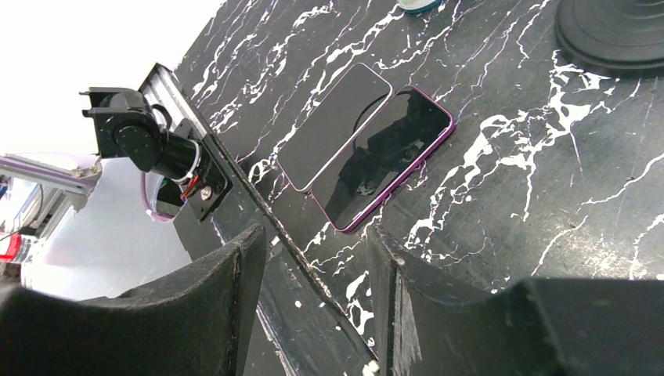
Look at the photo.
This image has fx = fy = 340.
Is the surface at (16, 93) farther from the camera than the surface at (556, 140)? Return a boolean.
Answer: True
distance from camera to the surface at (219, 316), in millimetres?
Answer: Roughly 85mm from the viewpoint.
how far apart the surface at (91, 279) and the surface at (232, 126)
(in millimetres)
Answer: I'd say 386mm.
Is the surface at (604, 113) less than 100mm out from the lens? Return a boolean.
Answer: False
